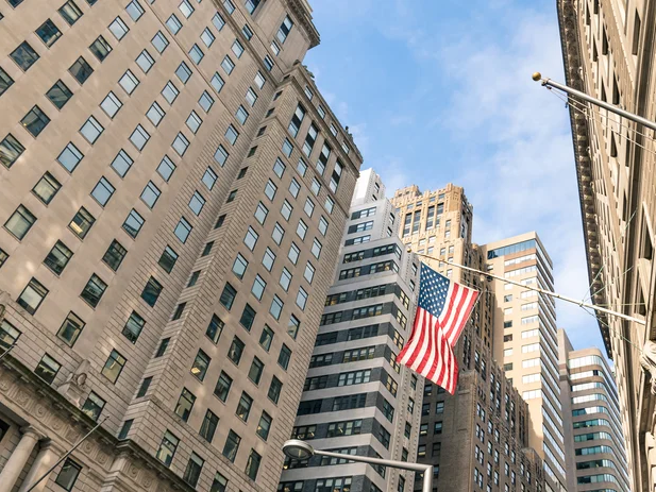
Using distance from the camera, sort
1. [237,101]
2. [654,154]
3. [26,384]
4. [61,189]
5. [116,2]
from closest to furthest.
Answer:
[654,154] → [26,384] → [61,189] → [116,2] → [237,101]

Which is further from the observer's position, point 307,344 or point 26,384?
point 307,344

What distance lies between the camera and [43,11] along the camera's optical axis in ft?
153

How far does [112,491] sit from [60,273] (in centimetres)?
1351

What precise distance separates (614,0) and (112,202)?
114 ft

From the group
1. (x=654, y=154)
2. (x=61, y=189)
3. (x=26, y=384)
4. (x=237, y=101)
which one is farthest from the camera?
(x=237, y=101)

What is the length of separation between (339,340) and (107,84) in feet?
135

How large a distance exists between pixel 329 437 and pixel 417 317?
43826 millimetres

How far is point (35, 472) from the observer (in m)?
35.9

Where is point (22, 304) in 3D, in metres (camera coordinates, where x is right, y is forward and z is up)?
(-17.62, 39.56, -3.38)

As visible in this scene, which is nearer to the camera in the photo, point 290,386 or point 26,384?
point 26,384

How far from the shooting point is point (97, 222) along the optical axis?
151 feet

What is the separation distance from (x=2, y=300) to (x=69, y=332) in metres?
5.02

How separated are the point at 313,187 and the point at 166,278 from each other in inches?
888

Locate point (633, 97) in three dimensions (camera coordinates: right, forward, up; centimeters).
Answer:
(1021, 2207, 498)

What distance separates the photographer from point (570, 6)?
4284cm

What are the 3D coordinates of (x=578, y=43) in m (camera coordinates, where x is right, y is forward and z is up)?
(16.60, 43.80, 13.44)

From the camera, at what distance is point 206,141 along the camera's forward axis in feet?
190

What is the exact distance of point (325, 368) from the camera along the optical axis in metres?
76.7

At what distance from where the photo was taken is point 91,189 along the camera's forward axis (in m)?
46.3

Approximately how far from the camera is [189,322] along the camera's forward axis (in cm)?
4822

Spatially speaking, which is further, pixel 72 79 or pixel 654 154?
pixel 72 79

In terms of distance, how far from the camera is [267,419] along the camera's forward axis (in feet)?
173
